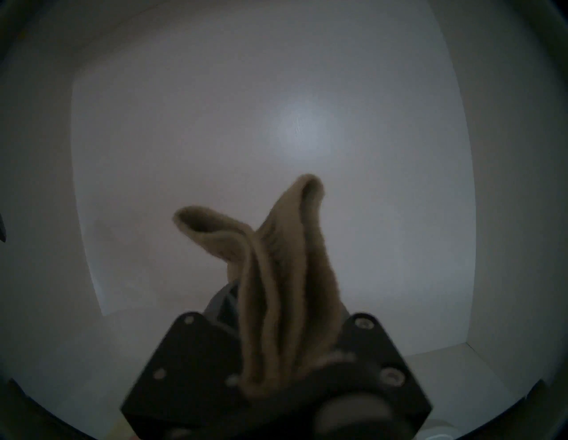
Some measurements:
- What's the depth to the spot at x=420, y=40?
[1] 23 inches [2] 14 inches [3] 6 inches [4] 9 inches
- 2
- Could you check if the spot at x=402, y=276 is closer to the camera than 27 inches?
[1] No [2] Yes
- 2
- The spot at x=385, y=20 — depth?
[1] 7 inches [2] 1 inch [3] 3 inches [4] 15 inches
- 4
